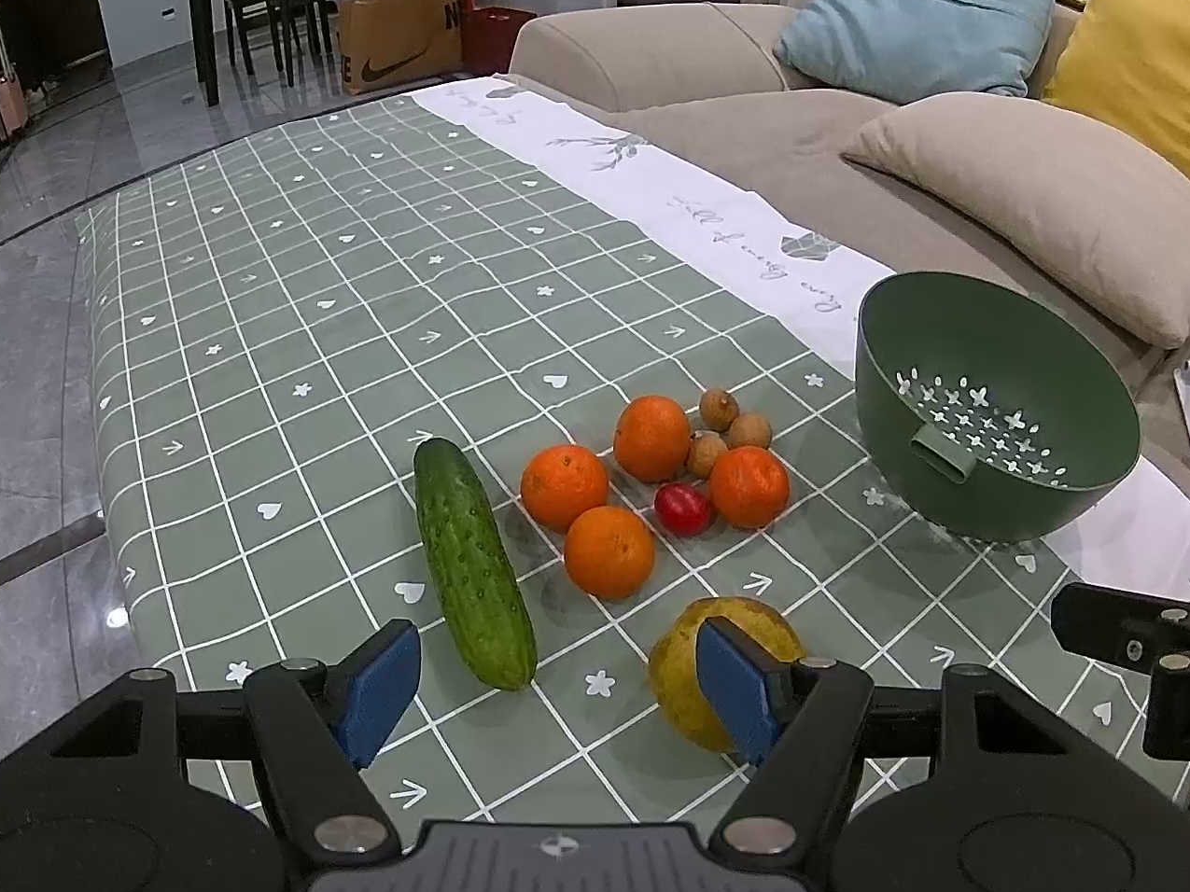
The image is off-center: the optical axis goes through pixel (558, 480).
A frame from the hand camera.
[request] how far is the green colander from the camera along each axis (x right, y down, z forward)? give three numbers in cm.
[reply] (31.0, -3.2, 42.1)
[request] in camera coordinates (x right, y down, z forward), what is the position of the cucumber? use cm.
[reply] (-3.8, 5.0, 31.0)
